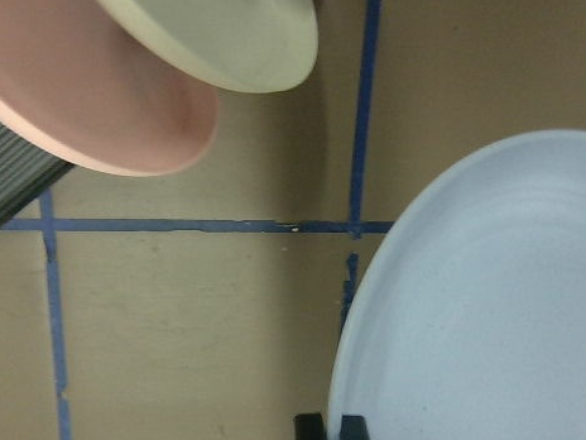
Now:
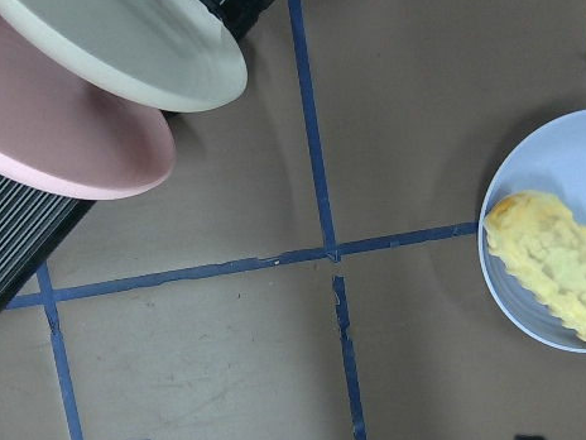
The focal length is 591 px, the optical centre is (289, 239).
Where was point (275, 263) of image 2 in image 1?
[293, 230]
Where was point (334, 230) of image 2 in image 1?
[361, 207]
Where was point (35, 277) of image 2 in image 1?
[37, 203]
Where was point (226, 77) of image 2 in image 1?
[292, 36]
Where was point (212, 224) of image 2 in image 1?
[236, 179]
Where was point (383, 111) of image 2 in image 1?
[441, 94]
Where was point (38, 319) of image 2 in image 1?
[35, 245]
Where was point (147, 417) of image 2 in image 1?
[133, 355]
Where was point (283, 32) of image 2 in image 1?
out of view
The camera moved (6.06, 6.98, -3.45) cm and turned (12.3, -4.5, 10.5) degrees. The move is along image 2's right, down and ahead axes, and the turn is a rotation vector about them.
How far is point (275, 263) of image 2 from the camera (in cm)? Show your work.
Same point in image 1: (293, 230)
Lens distortion: small
With the camera's turn undone = (293, 230) rotated by (-12.3, 4.5, -10.5) degrees = (350, 353)
Shift in y = 353 - 263 = 90 px
Pixels from centre = 353 - 239 = 114 px
Depth = (focal length · move down - pixels from centre · move ahead) / shift = (591 · 6.98 - 114 · (-3.45)) / 90 = (4125.18 - (-393.3)) / 90 = 4518.48 / 90 = 50.2 cm
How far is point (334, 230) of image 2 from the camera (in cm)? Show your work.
Same point in image 1: (361, 207)
Lens distortion: small
With the camera's turn undone = (361, 207) rotated by (-12.3, 4.5, -10.5) degrees = (414, 317)
Shift in y = 317 - 230 = 87 px
Pixels from centre = 317 - 239 = 78 px
Depth = (focal length · move down - pixels from centre · move ahead) / shift = (591 · 6.98 - 78 · (-3.45)) / 87 = (4125.18 - (-269.1)) / 87 = 4394.28 / 87 = 50.5 cm
